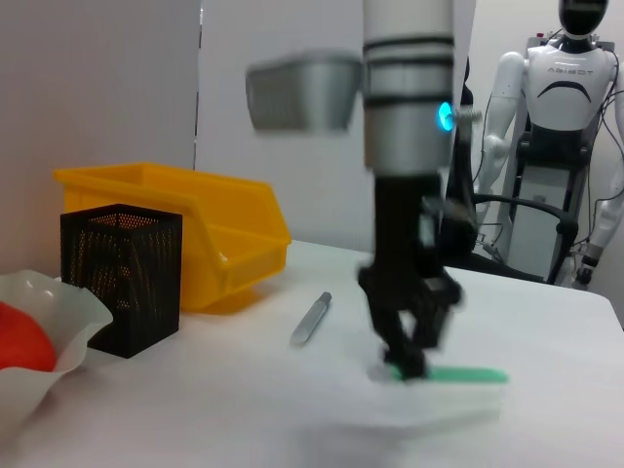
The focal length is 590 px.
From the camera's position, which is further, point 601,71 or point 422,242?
point 601,71

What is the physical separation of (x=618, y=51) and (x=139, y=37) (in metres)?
2.11

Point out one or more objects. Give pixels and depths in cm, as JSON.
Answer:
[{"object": "knife", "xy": [453, 374], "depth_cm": 48.8}]

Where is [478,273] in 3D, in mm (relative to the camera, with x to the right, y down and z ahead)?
(237, 51, 820)

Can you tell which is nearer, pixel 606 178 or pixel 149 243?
pixel 149 243

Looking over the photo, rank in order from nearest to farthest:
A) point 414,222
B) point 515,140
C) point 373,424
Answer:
1. point 414,222
2. point 373,424
3. point 515,140

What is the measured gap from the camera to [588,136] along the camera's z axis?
2.22 meters

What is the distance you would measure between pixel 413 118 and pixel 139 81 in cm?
53.9

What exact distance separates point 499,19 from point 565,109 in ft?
1.93

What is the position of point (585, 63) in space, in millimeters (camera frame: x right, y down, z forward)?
(962, -594, 2065)

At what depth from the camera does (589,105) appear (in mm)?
2119

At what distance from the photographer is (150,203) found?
22.58 inches

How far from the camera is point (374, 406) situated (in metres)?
0.45

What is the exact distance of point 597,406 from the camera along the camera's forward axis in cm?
47.7

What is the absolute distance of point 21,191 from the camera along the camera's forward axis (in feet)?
2.09

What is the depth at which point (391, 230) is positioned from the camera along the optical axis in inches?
14.58

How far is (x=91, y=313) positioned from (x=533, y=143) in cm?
213.5

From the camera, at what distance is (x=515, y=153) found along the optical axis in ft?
7.76
